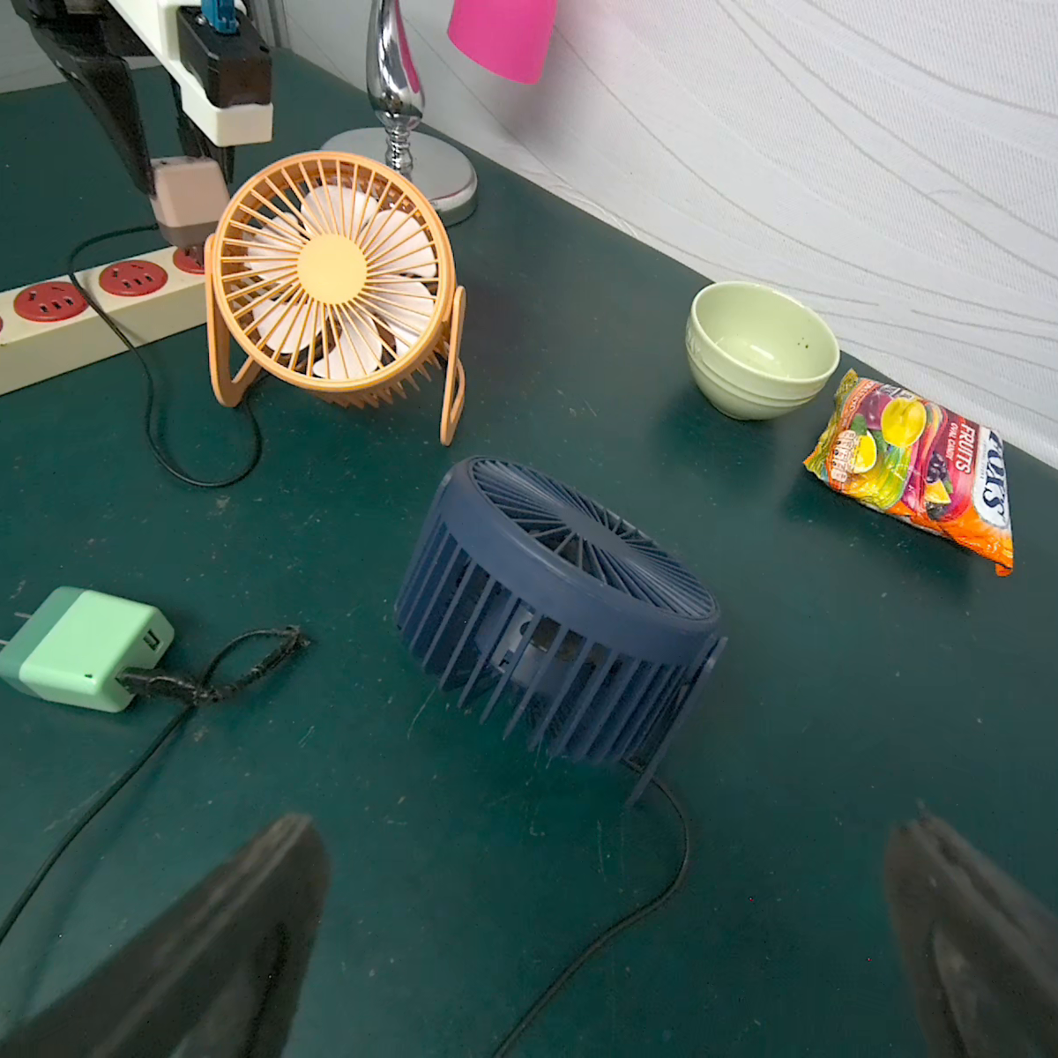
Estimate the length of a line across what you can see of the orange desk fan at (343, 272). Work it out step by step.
Real size ≈ 13.6 cm
Edge pixels: (322, 398), (364, 157)
Size in pixels = sqrt((364 - 322)^2 + (398 - 157)^2) = 245 px
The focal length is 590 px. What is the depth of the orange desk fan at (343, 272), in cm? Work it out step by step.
Depth = focal length * real size / size in pixels = 590 * 13.6 / 245 = 32.8 cm
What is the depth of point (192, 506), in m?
0.34
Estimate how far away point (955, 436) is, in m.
0.45
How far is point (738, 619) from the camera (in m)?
0.37
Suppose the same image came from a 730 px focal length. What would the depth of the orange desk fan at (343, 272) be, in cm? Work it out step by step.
Depth = focal length * real size / size in pixels = 730 * 13.6 / 245 = 40.5 cm
